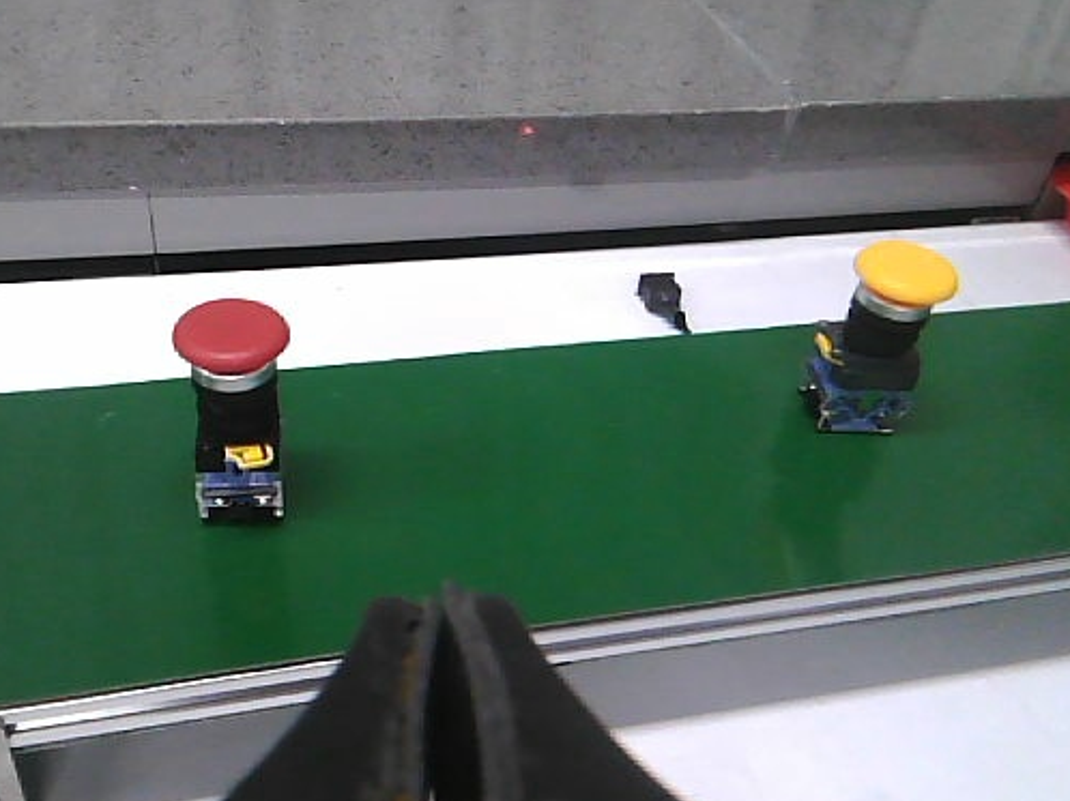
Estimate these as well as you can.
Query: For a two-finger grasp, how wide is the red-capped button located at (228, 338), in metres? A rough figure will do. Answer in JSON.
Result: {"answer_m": 0.04}
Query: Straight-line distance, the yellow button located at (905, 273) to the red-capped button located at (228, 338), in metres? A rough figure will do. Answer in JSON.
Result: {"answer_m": 0.25}
